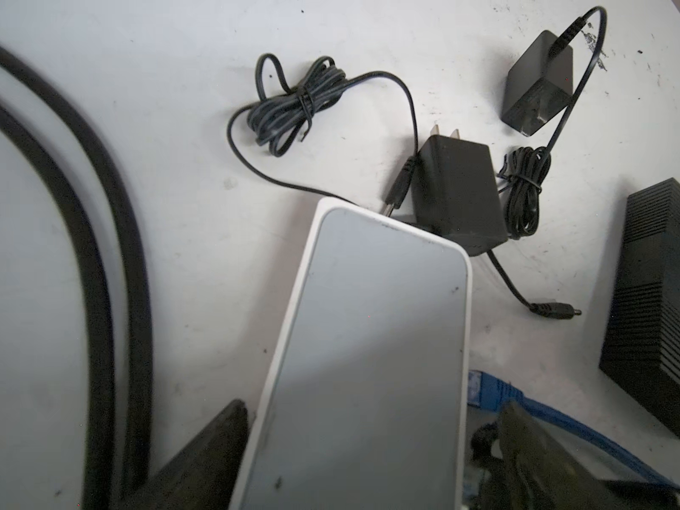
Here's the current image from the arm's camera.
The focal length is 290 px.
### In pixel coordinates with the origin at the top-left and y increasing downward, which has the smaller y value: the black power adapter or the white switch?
the black power adapter

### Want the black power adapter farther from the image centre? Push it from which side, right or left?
left

